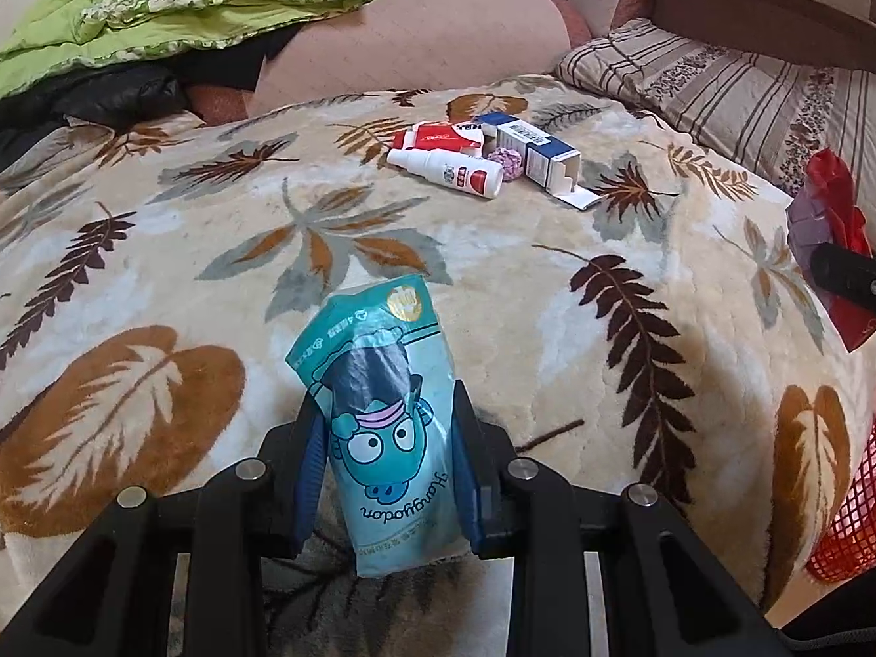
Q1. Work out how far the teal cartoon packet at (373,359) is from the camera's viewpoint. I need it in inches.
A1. about 3.9 inches

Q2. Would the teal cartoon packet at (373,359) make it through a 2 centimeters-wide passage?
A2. no

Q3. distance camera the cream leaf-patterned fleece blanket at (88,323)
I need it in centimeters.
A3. about 19.7 centimeters

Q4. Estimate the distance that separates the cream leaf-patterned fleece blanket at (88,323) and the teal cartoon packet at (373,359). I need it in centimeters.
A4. about 20.4 centimeters

